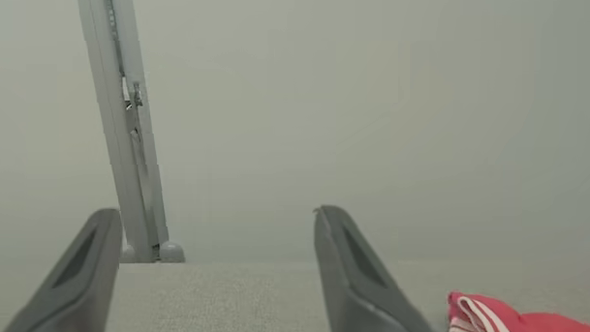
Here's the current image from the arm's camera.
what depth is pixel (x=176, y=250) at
About 29.0 inches.
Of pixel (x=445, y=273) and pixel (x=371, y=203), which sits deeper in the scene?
Pixel (x=371, y=203).
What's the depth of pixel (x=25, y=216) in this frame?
About 28.1 inches.
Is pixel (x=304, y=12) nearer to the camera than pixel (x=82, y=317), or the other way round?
Pixel (x=82, y=317).
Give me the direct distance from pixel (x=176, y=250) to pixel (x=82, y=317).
About 27.1 inches.
